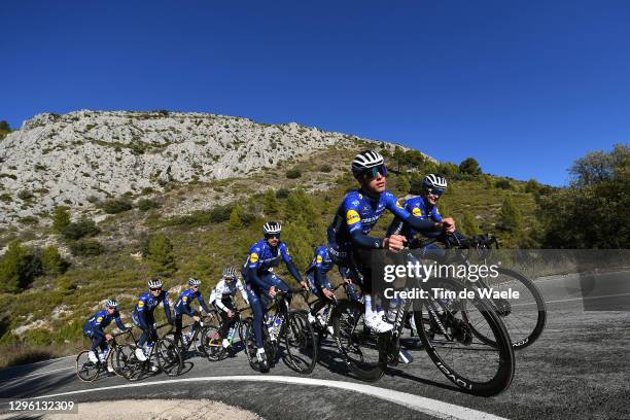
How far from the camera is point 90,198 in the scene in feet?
227

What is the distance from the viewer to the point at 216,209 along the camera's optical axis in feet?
187

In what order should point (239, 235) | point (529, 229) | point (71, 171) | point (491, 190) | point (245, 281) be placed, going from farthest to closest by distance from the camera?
point (71, 171) → point (491, 190) → point (239, 235) → point (529, 229) → point (245, 281)

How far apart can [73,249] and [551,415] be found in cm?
5386

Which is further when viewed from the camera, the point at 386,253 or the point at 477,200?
the point at 477,200

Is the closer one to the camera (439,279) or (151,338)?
(439,279)

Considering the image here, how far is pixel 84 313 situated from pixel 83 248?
71.3 ft

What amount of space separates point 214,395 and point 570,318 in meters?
5.96

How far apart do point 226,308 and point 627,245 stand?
23.7 m

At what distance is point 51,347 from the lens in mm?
16875

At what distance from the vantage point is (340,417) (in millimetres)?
3268

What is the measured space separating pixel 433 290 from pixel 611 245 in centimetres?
2404

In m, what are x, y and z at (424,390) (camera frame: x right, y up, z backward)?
(1.12, -1.85, -3.38)

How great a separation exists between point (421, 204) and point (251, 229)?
43.7 meters

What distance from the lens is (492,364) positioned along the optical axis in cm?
321

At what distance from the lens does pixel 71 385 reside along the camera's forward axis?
9.89m

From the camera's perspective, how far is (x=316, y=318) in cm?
650

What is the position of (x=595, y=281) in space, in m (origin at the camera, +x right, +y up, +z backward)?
(9.50, -2.42, -11.17)

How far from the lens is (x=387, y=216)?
46625mm

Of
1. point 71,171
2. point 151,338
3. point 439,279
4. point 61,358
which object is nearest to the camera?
point 439,279

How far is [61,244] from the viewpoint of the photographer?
46.9 m

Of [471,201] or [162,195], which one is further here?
[162,195]

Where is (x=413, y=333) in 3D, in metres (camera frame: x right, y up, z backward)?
(1.52, -1.90, -5.09)
